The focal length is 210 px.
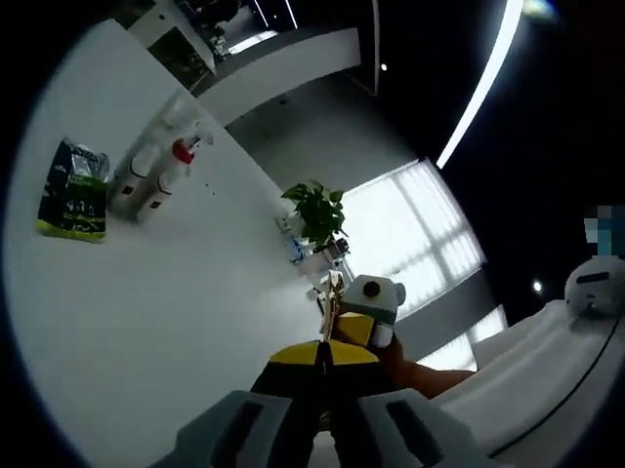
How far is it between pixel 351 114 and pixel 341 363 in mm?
2905

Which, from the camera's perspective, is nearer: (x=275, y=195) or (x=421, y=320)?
(x=275, y=195)

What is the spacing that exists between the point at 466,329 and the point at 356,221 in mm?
2116

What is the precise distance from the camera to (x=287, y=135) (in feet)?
7.999

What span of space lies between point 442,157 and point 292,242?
240.6cm

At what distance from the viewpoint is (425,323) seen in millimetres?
2243

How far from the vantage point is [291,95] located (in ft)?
7.849

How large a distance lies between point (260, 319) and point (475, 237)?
9.135 ft

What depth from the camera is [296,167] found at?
2.449 m

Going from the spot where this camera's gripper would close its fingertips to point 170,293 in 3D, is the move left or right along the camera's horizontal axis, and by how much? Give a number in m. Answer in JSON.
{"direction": "left", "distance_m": 0.219}

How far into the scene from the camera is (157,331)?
7.23 inches

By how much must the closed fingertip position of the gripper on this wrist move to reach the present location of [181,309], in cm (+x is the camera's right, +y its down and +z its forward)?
(-20.3, 4.1, 11.6)

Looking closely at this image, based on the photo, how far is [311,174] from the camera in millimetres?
2433

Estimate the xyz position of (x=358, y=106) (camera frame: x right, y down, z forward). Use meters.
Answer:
(0.499, -1.906, 2.294)

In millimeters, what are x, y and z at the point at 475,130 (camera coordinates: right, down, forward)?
(1792, -1374, 1618)

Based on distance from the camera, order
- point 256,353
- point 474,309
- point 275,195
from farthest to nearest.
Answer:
point 474,309 → point 275,195 → point 256,353

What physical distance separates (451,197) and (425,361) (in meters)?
2.178

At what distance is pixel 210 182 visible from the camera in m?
0.528

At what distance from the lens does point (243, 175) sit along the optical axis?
0.831 meters

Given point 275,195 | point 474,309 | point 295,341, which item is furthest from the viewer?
point 474,309

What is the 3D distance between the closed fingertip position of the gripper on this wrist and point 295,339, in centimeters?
38.1

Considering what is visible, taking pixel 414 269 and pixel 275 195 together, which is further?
pixel 414 269

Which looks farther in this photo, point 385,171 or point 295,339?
point 385,171

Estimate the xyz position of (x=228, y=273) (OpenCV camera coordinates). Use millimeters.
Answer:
(-194, 54, 394)

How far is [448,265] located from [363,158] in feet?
5.608

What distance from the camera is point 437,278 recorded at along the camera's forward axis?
7.414ft

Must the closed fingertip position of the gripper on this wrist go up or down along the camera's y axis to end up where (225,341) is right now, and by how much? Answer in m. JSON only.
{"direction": "down", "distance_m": 0.100}
